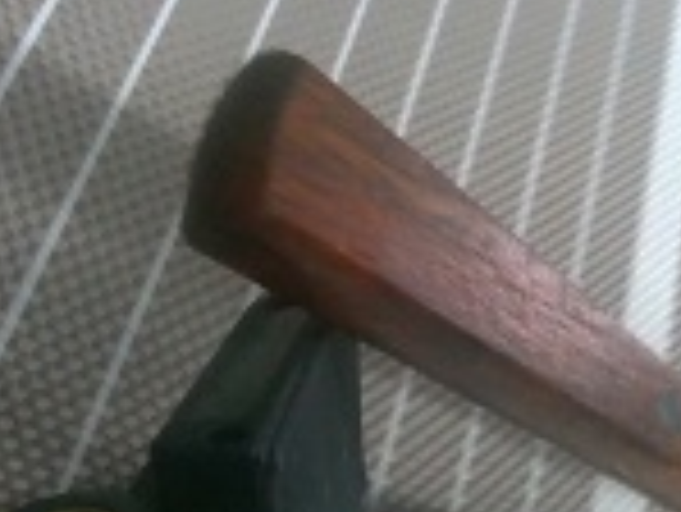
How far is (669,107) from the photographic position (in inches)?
7.50

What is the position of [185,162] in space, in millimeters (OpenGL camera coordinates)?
(-20, 12, -137)

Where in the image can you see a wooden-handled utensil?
[473,299]

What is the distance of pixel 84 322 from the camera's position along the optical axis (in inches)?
4.86

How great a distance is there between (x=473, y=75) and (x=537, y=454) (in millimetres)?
64

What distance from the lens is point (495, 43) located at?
17.2cm

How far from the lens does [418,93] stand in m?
0.16

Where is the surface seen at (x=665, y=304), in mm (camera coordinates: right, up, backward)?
(59, -9, -173)

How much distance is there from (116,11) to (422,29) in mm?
50

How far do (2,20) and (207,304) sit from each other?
42 mm

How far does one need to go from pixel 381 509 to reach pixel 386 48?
0.07m

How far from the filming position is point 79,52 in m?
0.14

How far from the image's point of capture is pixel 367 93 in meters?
0.15

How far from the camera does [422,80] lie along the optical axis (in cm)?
16.1

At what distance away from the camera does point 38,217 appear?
0.12m
